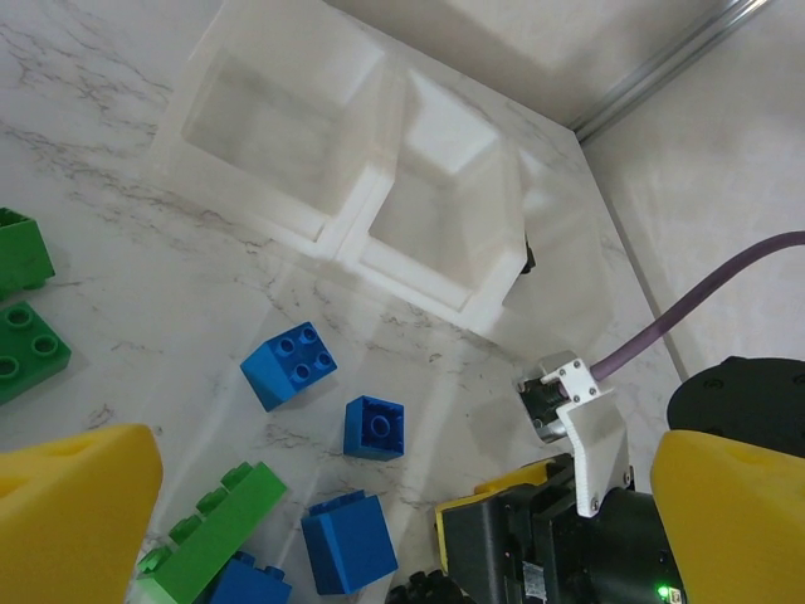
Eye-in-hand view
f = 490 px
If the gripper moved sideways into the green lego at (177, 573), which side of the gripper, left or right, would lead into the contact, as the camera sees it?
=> Left.
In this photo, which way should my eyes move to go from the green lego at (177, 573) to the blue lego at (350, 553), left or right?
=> Right.
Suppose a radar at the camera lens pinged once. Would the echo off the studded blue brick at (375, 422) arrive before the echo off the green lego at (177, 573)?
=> No.
